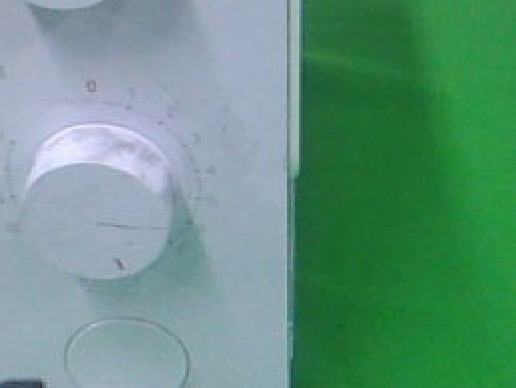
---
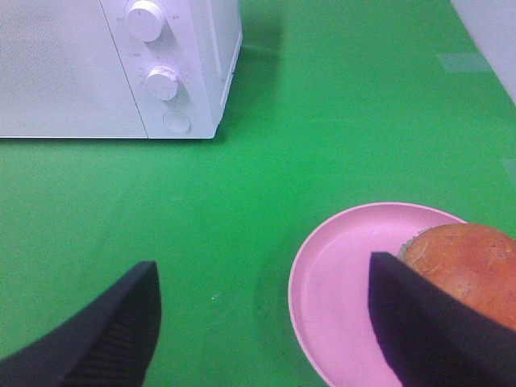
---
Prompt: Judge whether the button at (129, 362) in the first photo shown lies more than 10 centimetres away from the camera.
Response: Yes.

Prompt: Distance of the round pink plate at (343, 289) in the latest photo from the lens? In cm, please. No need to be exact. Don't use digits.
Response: Thirty-nine centimetres.

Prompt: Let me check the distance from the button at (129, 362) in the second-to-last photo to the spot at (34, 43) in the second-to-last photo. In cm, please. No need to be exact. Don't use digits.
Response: Ten centimetres.

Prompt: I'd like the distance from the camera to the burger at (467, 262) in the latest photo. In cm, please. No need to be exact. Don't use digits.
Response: Twenty-eight centimetres.

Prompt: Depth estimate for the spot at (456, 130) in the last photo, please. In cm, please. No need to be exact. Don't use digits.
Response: Fifty-four centimetres.

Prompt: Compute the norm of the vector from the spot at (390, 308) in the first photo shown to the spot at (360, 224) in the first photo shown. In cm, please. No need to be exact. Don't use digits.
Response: Five centimetres.

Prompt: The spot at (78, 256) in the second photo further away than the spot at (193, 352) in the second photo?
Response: Yes.

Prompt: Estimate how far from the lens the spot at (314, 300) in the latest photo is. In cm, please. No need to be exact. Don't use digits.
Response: Thirty-eight centimetres.

